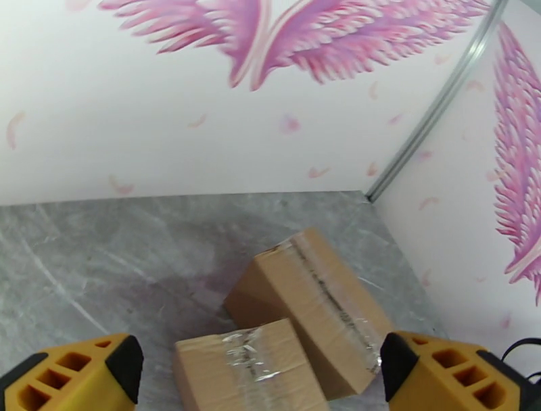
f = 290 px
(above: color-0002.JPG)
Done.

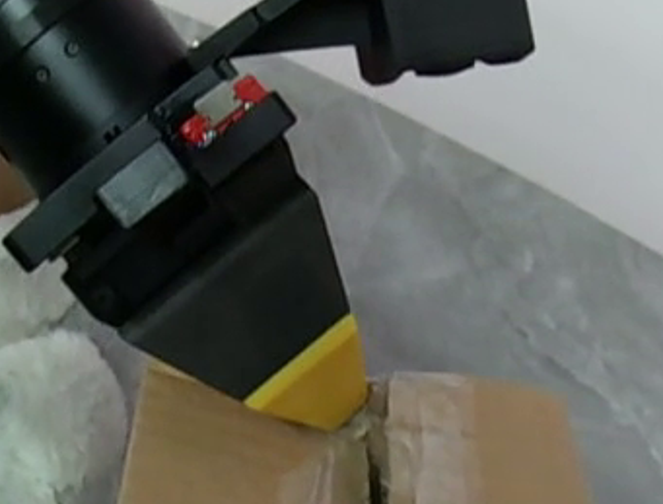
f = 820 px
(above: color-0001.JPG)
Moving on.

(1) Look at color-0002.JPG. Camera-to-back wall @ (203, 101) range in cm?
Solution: 45.8cm.
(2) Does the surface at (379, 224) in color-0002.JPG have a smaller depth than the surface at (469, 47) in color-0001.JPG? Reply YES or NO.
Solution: NO.
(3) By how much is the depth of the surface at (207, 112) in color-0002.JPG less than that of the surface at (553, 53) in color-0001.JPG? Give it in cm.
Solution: 10.3cm.
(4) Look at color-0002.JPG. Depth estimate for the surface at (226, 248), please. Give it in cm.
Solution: 56.5cm.
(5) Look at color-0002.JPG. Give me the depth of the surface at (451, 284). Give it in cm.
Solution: 70.2cm.
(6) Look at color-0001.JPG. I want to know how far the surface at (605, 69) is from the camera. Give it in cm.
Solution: 56.5cm.
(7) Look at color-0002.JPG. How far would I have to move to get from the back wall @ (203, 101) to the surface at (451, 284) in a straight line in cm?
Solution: 83.0cm.
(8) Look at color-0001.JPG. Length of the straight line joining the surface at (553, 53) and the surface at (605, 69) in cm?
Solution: 4.1cm.
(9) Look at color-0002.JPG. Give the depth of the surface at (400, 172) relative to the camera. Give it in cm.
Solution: 86.3cm.
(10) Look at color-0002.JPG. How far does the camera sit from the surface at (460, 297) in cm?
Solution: 67.1cm.
